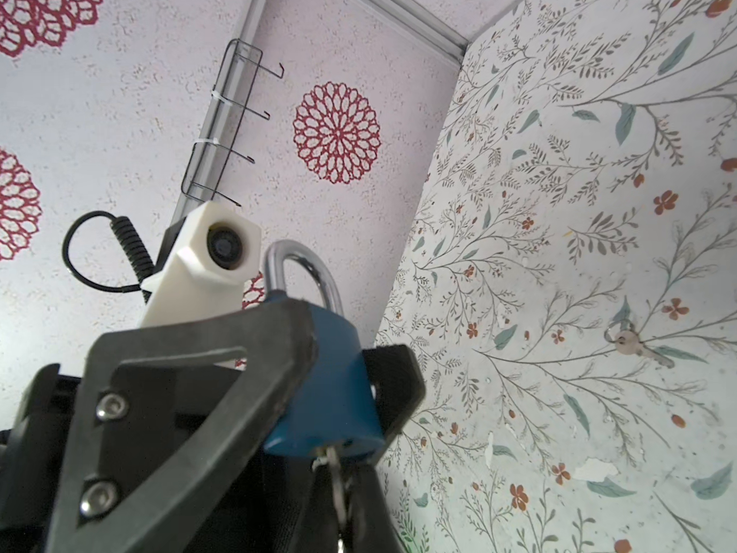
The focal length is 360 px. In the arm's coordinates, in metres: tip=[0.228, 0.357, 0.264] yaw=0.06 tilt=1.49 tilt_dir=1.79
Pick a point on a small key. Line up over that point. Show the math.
Small key: pixel (337, 477)
Going straight down, the gripper lands at: (342, 485)
Gap right in the image ≈ 0.010 m
Gap up in the image ≈ -0.003 m
Image right, in the arm's axes = (cos(yaw), sin(yaw)) = (cos(0.06), sin(0.06)) = (0.998, 0.060)
Image up, in the arm's axes = (-sin(yaw), cos(yaw)) = (-0.060, 0.998)
Move = gap right * image right + gap up * image up = 0.010 * (0.998, 0.060) + (-0.003) * (-0.060, 0.998) = (0.010, -0.002) m
New position = tip + move = (0.228, 0.357) + (0.010, -0.002) = (0.238, 0.355) m
Distance to move = sqrt(0.010^2 + (-0.002)^2) = 0.010 m
Already lined up (within 0.02 m)? 0.010 < 0.02, so yes
